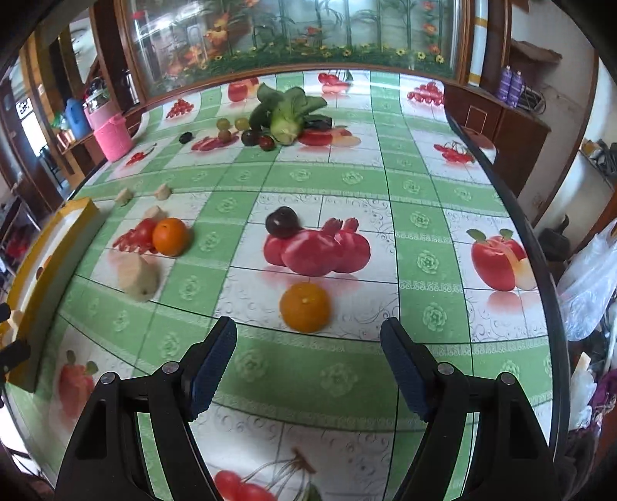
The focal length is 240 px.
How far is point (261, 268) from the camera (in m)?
0.18
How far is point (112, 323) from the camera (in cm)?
15.9
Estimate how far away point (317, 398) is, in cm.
12.6
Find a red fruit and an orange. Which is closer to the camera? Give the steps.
Red fruit: at (356, 247), depth ≈ 19.1 cm
Orange: at (305, 308), depth ≈ 14.1 cm
Comparison: 14.1 < 19.1
Closer to the camera: orange
